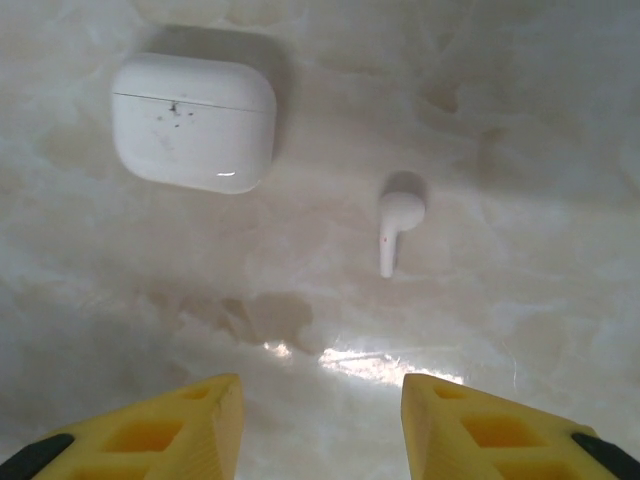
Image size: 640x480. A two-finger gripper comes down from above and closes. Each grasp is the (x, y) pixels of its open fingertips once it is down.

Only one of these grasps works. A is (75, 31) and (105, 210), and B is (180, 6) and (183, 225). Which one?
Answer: B

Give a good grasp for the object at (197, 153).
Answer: [[200, 212], [206, 28]]

